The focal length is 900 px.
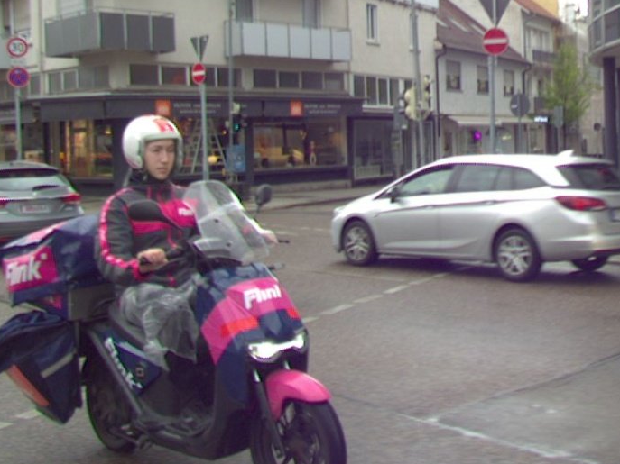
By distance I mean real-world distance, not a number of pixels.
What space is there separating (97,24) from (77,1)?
399 centimetres

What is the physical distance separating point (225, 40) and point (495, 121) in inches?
834

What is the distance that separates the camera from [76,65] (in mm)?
31005

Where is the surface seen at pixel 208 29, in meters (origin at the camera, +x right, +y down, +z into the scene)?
(-3.41, -6.75, 31.14)

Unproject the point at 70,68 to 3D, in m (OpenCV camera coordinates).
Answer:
(-7.83, -5.36, 31.29)

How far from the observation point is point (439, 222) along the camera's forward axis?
11.1 metres

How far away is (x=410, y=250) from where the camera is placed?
11.5 m

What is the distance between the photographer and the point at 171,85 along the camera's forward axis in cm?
3601

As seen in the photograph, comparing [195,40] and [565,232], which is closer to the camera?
[565,232]

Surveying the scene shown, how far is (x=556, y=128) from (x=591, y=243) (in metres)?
40.9

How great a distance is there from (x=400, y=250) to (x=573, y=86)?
4100 cm

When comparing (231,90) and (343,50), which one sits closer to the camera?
(231,90)

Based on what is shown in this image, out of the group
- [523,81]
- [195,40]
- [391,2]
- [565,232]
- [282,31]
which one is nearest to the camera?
[565,232]

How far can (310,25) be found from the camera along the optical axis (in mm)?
34484

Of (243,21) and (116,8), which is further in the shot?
(243,21)

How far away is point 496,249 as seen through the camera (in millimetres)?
10544

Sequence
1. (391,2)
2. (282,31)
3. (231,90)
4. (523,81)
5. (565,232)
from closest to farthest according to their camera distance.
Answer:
(565,232) → (231,90) → (282,31) → (391,2) → (523,81)

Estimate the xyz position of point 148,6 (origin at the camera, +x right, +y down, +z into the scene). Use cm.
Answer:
(-511, -708, 2972)

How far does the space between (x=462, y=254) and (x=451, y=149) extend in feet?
127

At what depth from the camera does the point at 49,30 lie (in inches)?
1178

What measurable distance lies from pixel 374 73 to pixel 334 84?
2.19 metres

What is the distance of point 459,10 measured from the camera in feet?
177

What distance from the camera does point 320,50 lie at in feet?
108
